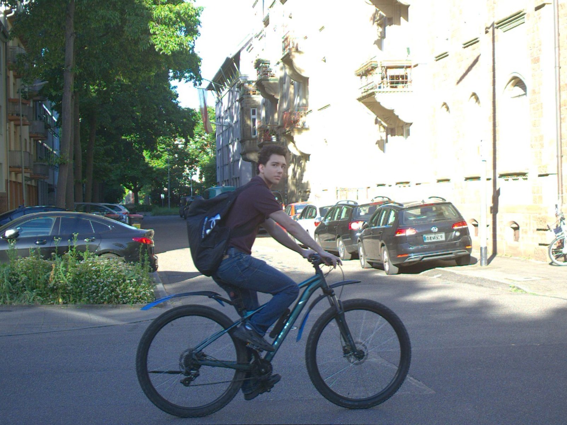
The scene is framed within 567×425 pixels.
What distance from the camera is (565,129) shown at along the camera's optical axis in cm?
2455

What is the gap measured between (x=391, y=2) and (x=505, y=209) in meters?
12.4

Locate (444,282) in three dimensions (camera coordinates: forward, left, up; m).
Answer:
(22.50, -2.97, -1.29)

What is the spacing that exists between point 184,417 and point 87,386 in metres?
1.91

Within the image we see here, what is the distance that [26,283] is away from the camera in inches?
723

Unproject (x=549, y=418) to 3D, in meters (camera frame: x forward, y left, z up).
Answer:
(8.06, -1.76, -1.35)

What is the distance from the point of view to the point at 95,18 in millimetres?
43677

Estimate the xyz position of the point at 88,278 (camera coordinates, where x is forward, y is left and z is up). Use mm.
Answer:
(18315, 2942, -993)

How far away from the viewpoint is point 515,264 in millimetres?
24774

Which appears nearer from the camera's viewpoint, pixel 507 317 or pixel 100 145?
pixel 507 317

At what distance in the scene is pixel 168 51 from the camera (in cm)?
3817

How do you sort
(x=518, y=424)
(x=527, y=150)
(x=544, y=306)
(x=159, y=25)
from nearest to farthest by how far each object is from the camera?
(x=518, y=424)
(x=544, y=306)
(x=527, y=150)
(x=159, y=25)

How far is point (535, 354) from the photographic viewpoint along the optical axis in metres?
10.9

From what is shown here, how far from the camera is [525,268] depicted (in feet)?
77.3

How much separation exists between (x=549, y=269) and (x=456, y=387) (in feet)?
47.1

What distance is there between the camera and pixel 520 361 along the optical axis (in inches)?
410

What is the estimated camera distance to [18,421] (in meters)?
8.09

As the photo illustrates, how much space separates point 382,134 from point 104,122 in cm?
3272

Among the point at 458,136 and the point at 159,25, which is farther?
the point at 159,25

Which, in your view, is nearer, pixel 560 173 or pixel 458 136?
pixel 560 173

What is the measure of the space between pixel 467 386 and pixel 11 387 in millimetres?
3576

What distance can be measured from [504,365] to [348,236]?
20809 millimetres

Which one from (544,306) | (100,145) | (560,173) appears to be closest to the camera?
(544,306)
